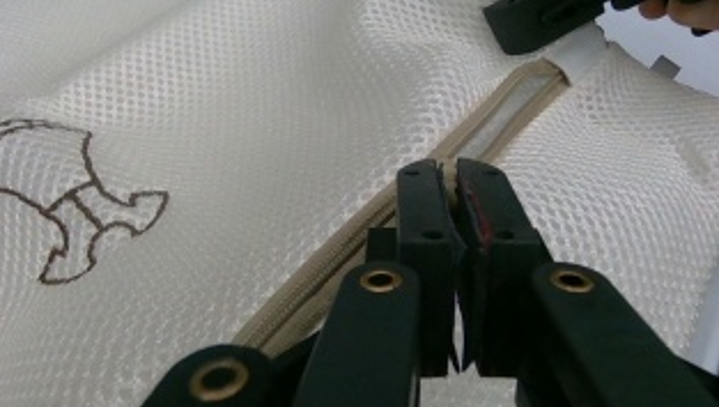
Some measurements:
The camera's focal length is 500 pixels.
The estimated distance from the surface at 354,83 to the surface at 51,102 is 132 mm.
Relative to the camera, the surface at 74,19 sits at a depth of 272 mm.
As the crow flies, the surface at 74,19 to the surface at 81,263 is 157 mm.
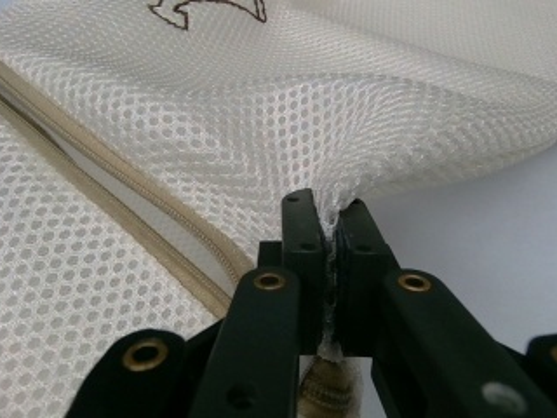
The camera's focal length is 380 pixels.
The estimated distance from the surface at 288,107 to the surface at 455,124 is 67 mm.
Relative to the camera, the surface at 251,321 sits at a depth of 61 mm.
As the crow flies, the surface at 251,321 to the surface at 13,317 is 83 mm.
